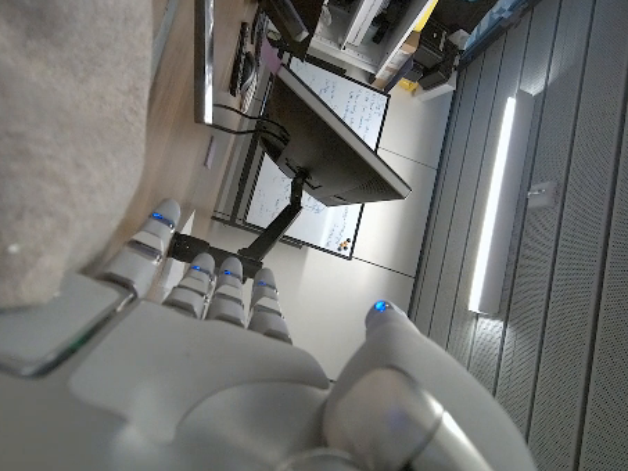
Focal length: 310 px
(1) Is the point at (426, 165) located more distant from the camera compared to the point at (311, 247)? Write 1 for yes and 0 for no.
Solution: 1
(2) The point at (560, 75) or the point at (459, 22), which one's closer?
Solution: the point at (560, 75)
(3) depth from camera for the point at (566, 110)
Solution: 181 centimeters
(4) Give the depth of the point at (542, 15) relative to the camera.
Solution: 217 centimeters
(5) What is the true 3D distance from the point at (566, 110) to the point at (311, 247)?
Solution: 158 centimeters
